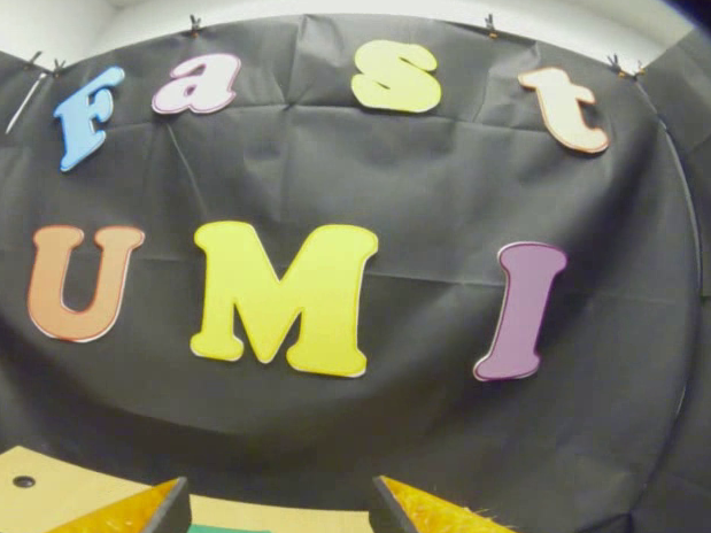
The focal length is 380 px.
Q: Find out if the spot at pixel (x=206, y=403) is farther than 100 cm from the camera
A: No.
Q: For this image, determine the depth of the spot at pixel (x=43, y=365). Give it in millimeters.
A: That's 597 mm.
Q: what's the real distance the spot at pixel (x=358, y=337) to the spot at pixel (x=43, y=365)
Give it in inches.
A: The distance is about 29.1 in.
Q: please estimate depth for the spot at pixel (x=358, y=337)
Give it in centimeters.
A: It's roughly 66.9 cm from the lens.
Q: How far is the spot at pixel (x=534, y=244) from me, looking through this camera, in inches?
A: The depth is 27.1 in.
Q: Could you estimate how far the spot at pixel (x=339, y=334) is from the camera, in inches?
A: It's about 26.3 in away.
